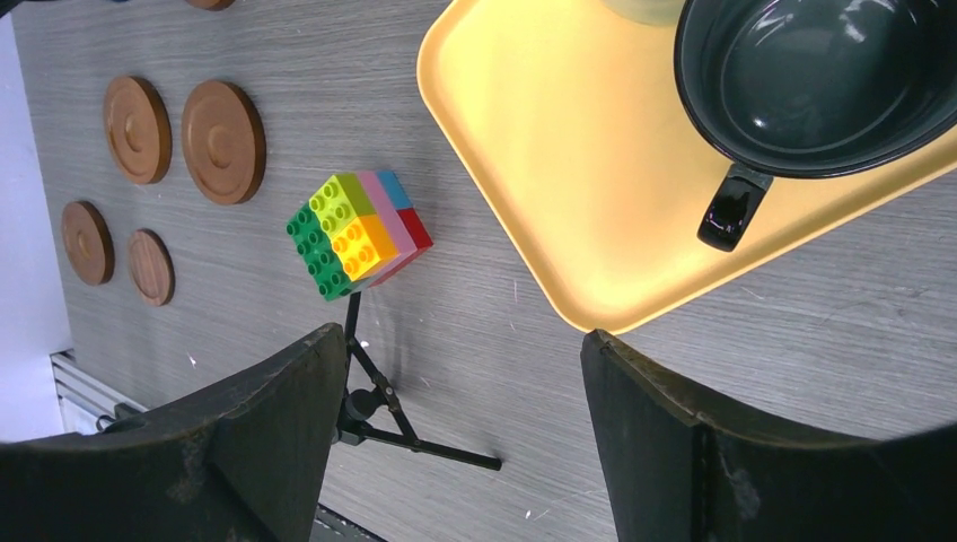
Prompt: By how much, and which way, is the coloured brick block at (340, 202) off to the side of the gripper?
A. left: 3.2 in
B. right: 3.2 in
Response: A

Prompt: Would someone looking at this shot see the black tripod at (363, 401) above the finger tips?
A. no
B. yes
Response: A

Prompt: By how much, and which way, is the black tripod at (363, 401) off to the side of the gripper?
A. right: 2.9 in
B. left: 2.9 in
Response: B

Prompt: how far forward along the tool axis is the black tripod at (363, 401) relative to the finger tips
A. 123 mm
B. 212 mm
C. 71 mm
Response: C

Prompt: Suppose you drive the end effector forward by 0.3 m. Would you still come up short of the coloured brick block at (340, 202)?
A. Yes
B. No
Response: B

